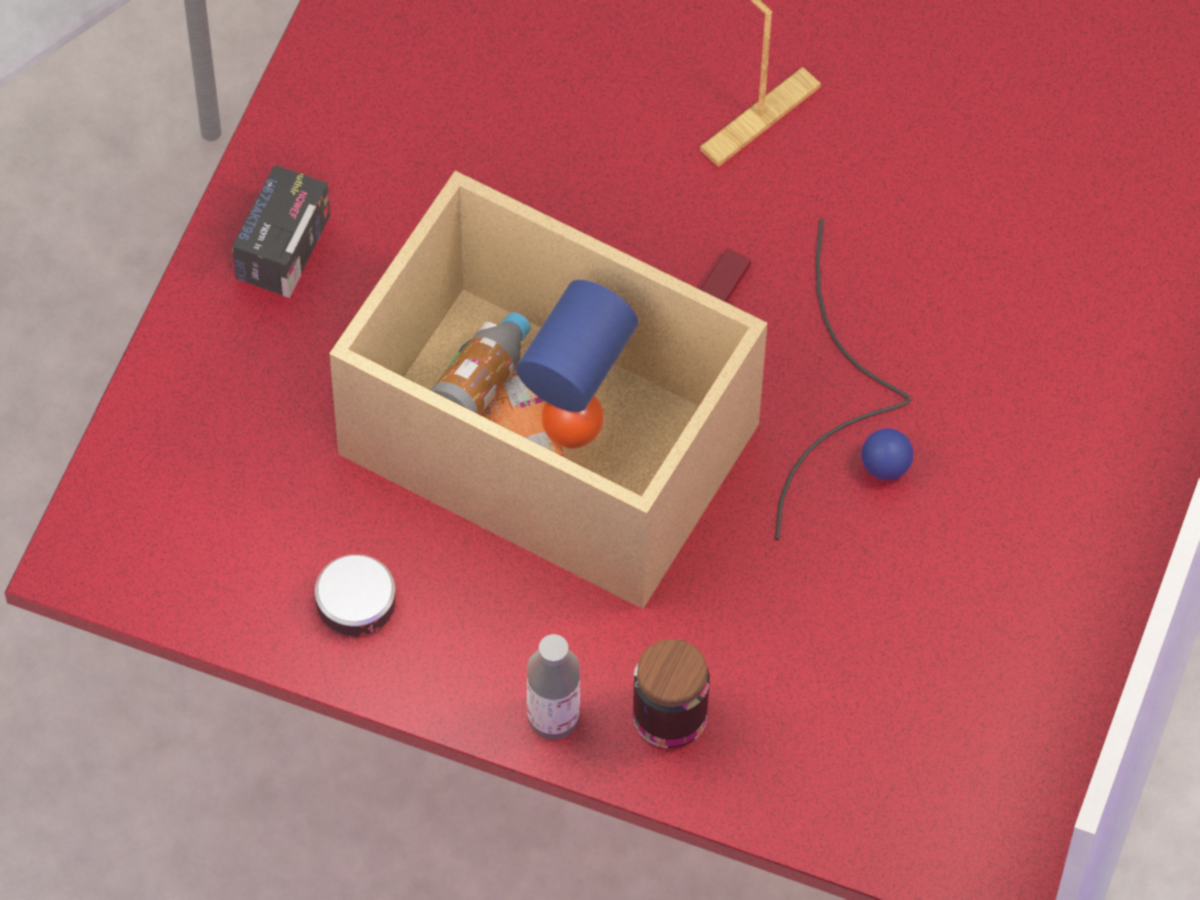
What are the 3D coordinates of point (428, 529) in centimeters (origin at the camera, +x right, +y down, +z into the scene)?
(-18.5, 8.6, 478.0)

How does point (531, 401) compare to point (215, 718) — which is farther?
point (215, 718)

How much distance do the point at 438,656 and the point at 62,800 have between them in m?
0.966

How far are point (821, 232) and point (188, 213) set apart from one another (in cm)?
125.0

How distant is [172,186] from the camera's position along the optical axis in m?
5.938

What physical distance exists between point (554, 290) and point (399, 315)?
0.180 metres

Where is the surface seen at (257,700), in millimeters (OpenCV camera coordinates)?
(-431, 316, 5574)

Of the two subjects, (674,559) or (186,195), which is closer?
(674,559)

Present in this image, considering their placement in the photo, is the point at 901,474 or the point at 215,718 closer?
the point at 901,474

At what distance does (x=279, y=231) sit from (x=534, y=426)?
1.238 feet

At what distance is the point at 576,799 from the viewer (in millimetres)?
4646

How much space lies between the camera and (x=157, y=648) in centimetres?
471.6

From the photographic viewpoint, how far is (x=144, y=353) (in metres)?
4.881

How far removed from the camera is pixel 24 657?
18.373 feet

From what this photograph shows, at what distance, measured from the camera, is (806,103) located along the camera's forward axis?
504.7 cm

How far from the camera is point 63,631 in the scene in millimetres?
5618

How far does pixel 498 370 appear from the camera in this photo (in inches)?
185.91
